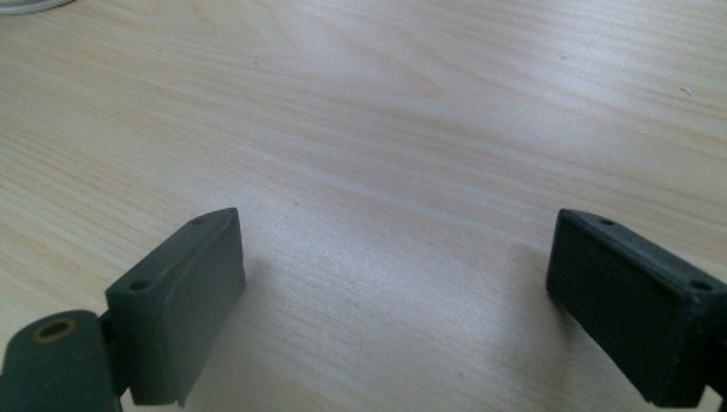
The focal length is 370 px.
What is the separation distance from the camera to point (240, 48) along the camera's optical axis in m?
0.15

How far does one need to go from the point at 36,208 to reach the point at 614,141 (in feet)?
0.62

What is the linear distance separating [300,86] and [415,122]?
0.04 metres

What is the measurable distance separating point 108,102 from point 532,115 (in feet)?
0.50

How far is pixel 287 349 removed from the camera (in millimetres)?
95

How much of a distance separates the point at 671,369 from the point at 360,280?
2.64 inches

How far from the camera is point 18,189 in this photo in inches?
4.61

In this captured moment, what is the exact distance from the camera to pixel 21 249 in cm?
10.7

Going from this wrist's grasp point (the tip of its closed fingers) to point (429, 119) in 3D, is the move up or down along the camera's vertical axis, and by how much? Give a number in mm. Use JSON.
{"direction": "up", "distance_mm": 37}

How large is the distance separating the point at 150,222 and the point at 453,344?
94mm

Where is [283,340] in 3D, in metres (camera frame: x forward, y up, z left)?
(0.096, -0.035, 0.020)

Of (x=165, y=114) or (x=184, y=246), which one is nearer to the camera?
(x=184, y=246)

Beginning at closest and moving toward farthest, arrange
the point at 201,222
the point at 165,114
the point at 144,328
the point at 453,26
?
1. the point at 144,328
2. the point at 201,222
3. the point at 165,114
4. the point at 453,26

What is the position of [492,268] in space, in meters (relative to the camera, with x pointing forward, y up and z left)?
(0.105, -0.018, -0.037)

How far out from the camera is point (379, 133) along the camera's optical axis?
0.13 m

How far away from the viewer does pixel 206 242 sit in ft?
0.23

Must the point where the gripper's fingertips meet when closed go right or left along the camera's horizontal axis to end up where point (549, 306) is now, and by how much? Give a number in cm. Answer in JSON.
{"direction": "right", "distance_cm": 4.2}

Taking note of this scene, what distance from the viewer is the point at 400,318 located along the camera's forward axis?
0.10 meters

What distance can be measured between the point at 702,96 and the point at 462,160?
95mm

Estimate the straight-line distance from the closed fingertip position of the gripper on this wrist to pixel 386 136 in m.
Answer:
0.03

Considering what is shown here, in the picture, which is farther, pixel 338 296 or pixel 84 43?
pixel 84 43

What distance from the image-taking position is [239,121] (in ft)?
0.43

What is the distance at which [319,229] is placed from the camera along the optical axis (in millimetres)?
111

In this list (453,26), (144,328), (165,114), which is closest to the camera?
(144,328)

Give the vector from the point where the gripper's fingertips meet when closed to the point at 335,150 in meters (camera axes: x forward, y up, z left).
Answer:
(0.012, 0.025, 0.018)

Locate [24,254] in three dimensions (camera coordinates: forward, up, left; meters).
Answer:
(0.107, -0.014, 0.097)

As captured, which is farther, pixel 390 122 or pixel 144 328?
pixel 390 122
